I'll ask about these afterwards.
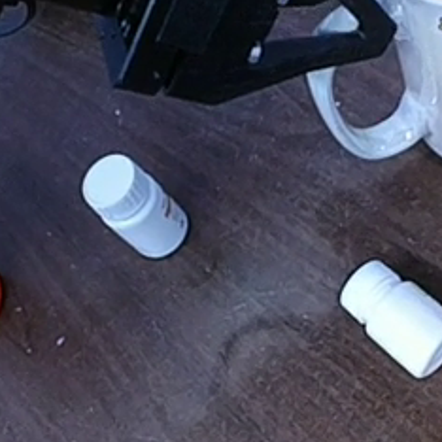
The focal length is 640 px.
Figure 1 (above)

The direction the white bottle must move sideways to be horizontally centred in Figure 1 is right.
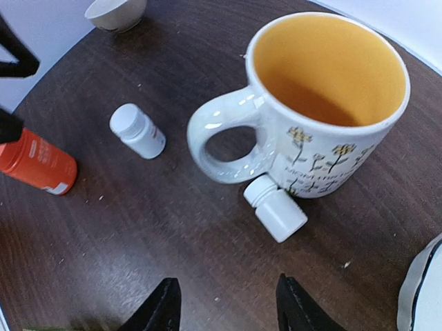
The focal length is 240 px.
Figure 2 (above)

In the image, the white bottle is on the left.
